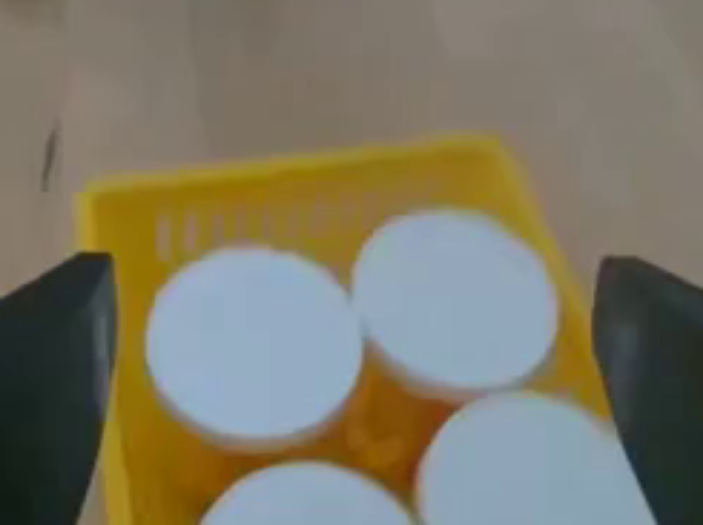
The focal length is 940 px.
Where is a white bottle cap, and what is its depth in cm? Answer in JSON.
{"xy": [253, 325], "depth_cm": 19.3}
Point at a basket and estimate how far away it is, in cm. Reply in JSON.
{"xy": [305, 202], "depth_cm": 24.1}
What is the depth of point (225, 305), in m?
0.20
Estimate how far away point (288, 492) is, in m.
0.17
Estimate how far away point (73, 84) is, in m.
0.32
